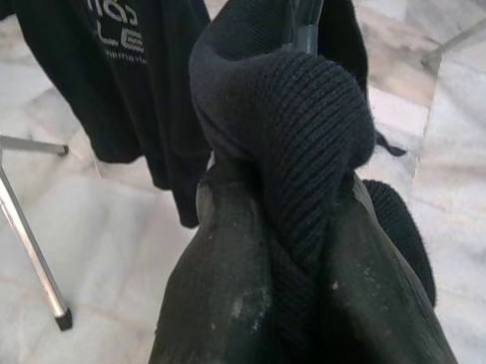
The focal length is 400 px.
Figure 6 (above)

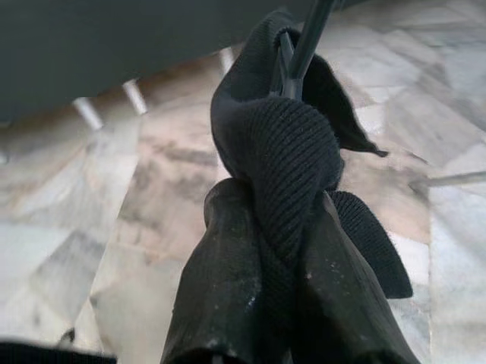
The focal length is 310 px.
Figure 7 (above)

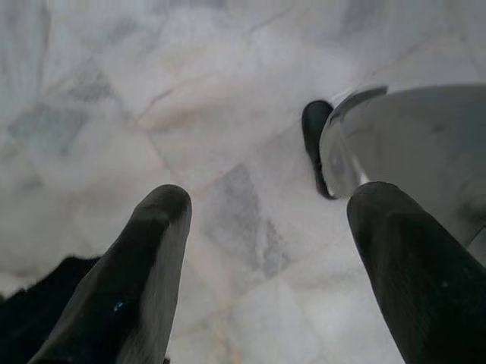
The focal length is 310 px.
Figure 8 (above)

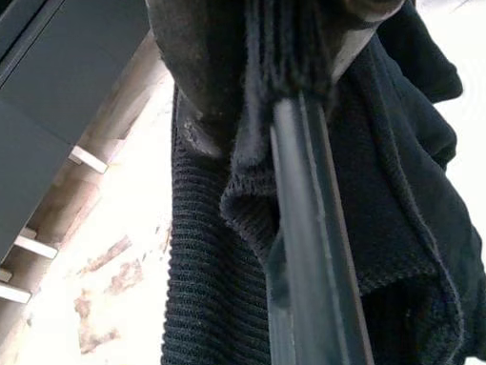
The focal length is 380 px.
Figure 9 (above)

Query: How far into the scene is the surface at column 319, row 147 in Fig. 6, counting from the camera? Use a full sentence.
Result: The surface at column 319, row 147 in Fig. 6 sits 6.0 cm from the camera.
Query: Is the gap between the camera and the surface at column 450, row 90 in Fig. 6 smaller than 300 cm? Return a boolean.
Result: True
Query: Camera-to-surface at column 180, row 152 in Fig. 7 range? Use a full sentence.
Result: Seen from the camera, the surface at column 180, row 152 in Fig. 7 lies at a depth of 108.9 cm.
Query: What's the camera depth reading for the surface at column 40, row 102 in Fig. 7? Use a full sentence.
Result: The image puts the surface at column 40, row 102 in Fig. 7 at a depth of 95.1 cm.
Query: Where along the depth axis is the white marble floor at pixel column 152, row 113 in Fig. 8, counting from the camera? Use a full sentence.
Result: The image puts the white marble floor at pixel column 152, row 113 in Fig. 8 at a depth of 61.5 cm.
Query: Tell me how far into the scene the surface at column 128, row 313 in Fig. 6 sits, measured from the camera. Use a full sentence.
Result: The surface at column 128, row 313 in Fig. 6 appears at a camera distance of 80.6 cm.
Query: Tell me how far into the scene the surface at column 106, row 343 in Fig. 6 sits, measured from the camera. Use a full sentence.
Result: The surface at column 106, row 343 in Fig. 6 has a depth from the camera of 78.1 cm.
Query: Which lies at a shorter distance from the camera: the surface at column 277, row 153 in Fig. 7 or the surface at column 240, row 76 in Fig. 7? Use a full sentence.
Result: Looking at the surface at column 277, row 153 in Fig. 7 and the surface at column 240, row 76 in Fig. 7, the camera sits closer to the surface at column 277, row 153 in Fig. 7.
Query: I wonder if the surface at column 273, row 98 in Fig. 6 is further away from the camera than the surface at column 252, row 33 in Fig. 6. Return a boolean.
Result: False
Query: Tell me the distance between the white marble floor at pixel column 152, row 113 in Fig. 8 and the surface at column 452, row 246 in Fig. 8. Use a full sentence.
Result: Measured in 3D, the distance from the white marble floor at pixel column 152, row 113 in Fig. 8 to the surface at column 452, row 246 in Fig. 8 is 61.6 cm.
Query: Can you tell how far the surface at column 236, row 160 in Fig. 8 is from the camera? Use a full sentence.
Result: The surface at column 236, row 160 in Fig. 8 lies at roughly 61.9 cm from the camera.
